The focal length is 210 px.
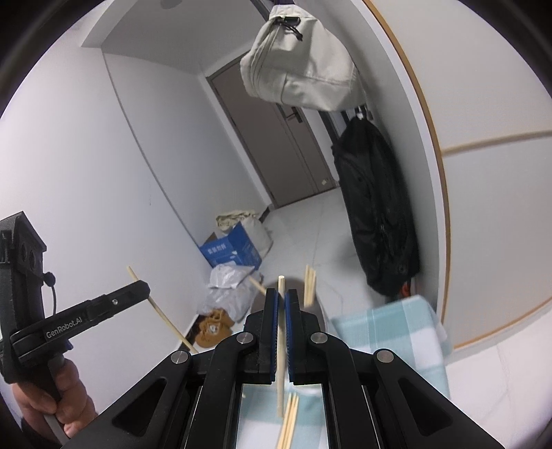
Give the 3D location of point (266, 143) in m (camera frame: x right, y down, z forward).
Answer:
(-0.193, -1.157, 2.368)

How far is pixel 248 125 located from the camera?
2.279m

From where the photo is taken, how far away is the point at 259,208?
259.4 cm

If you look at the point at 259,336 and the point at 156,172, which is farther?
the point at 156,172

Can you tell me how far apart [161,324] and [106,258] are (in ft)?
1.619

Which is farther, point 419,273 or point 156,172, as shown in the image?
point 156,172

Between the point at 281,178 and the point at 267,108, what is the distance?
34.90 inches

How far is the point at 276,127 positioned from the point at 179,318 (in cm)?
217.4

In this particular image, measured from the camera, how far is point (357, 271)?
3.646 ft

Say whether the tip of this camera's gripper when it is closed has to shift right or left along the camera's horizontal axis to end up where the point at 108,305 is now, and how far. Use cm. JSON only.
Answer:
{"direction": "left", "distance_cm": 14.1}

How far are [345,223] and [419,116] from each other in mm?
1477

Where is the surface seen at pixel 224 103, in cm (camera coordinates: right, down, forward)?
(-70.7, -167.0, 216.6)

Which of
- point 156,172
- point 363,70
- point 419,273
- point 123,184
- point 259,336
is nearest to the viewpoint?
point 259,336

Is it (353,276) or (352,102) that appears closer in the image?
(352,102)

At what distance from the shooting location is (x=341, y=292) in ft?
3.411

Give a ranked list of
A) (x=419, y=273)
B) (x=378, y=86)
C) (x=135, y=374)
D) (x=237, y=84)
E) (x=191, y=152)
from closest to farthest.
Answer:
(x=378, y=86)
(x=419, y=273)
(x=135, y=374)
(x=191, y=152)
(x=237, y=84)

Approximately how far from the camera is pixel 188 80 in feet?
5.830

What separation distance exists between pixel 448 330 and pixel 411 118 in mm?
482

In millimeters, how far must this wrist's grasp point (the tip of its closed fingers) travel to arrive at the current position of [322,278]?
1119

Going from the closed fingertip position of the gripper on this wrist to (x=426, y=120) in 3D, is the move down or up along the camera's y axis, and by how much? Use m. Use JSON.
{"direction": "up", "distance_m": 0.187}

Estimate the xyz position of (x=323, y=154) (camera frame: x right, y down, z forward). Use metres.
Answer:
(0.476, -0.981, 2.299)

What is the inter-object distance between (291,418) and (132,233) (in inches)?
47.78

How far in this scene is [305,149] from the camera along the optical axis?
231.2cm

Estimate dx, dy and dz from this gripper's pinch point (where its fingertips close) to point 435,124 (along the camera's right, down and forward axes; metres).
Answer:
(0.197, -0.185, 0.061)

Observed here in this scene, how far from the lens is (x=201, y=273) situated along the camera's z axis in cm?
145.8

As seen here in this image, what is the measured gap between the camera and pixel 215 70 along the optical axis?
193.8 cm

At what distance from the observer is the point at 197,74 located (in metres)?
1.928
